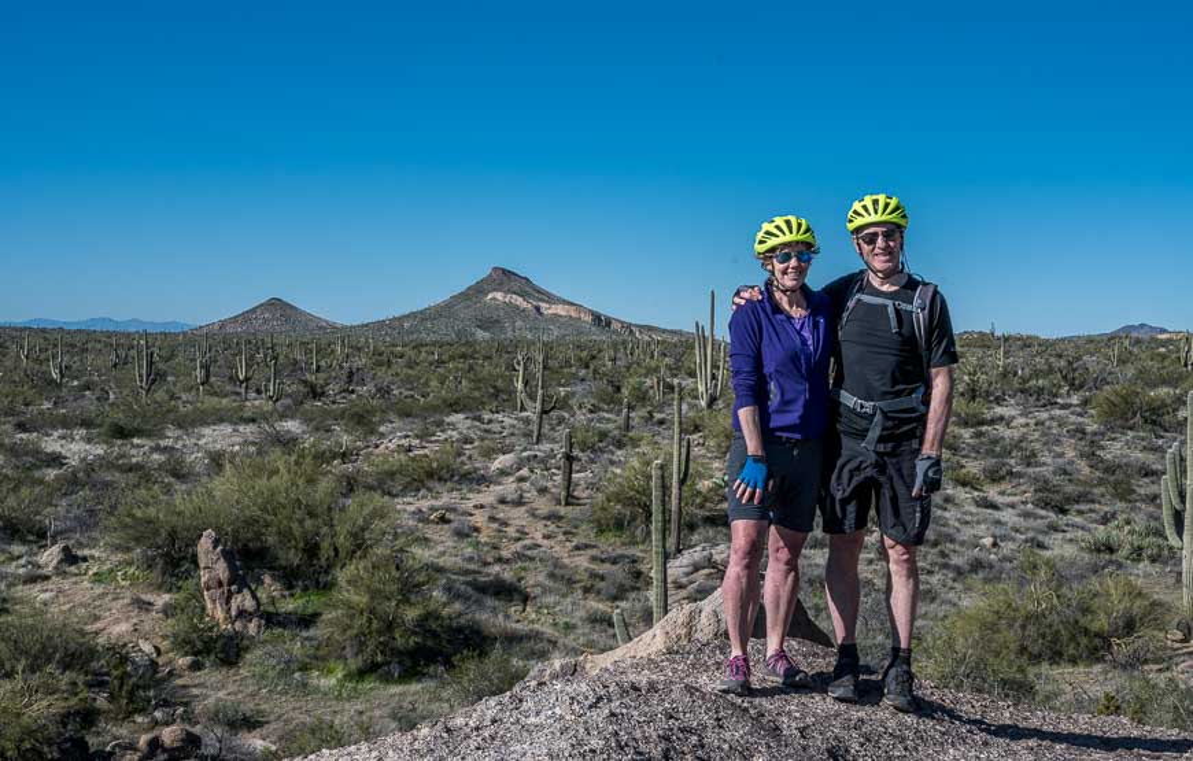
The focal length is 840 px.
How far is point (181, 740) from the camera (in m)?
6.395
